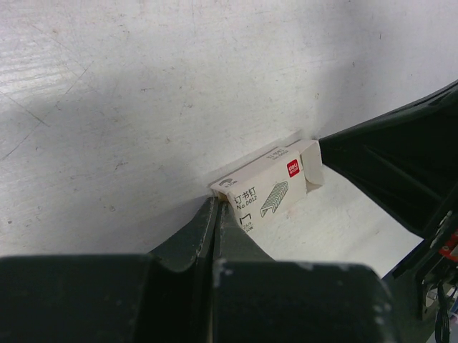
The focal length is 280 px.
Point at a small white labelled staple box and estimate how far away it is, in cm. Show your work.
Location: (261, 189)
Opposite edges: (260, 157), (288, 207)
Apparent size = √((288 - 260)² + (207 - 157)²) = 57 px
Physical size ≈ 3.2 cm
Distance = focal length · physical size / apparent size = 280 · 3.2 / 57 = 15.7 cm
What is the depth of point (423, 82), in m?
0.254
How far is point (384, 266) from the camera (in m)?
0.274
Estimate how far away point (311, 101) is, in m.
0.180
